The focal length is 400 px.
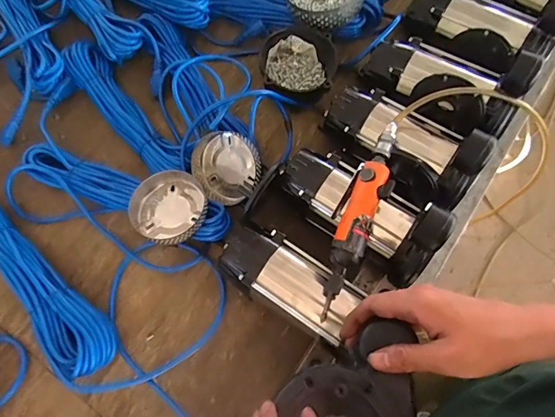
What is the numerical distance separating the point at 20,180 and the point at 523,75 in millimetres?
772

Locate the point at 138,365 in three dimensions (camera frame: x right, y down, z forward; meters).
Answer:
(-0.196, 0.221, 0.570)

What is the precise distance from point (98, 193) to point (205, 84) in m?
0.25

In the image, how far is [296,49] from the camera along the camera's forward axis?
0.70 metres

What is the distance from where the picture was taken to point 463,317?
12.45 inches

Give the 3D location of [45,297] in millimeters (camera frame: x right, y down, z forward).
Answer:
(-331, 127, 576)

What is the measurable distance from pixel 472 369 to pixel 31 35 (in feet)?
2.81

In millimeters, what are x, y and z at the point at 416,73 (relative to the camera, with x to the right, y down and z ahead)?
(220, -212, 633)

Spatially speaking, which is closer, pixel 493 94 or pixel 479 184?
pixel 493 94

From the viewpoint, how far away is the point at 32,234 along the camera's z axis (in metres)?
0.65

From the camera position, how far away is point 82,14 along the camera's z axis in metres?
0.73

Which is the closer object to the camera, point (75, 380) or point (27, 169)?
point (75, 380)

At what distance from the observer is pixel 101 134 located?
0.71 m

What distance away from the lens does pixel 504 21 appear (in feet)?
2.17

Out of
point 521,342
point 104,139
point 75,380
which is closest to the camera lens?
point 521,342

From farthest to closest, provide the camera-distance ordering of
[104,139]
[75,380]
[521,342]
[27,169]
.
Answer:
[104,139], [27,169], [75,380], [521,342]

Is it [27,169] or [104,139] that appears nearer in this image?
[27,169]

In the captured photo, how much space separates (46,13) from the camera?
783 millimetres

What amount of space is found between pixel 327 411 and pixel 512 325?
15.9 cm

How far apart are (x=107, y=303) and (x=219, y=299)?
17.0 centimetres

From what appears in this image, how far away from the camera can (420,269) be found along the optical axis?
0.52 meters

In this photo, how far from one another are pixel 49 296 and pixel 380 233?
0.48m

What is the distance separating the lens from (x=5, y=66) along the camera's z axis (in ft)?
2.51
